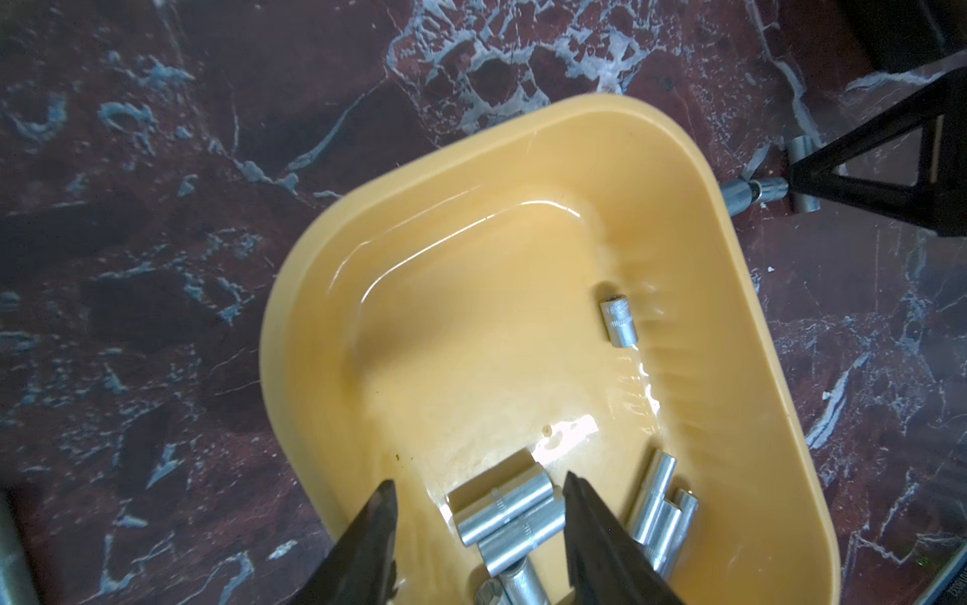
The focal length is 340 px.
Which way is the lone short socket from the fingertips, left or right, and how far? Approximately 72 millimetres right.
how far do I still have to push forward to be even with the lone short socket I'd say 91 millimetres.
